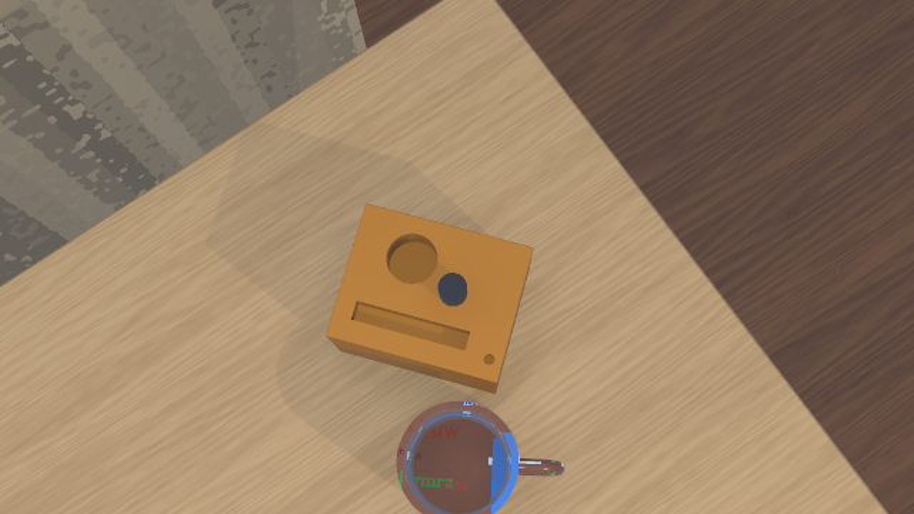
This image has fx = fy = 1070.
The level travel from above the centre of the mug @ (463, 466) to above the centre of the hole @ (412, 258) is 0.135 m.
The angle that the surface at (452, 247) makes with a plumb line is 90 deg.
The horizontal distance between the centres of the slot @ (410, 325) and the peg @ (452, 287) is 0.035 m.
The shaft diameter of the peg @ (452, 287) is 0.019 m.
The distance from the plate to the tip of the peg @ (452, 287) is 0.019 m.
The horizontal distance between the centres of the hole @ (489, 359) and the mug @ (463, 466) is 0.068 m.
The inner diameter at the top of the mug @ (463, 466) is 0.068 m.
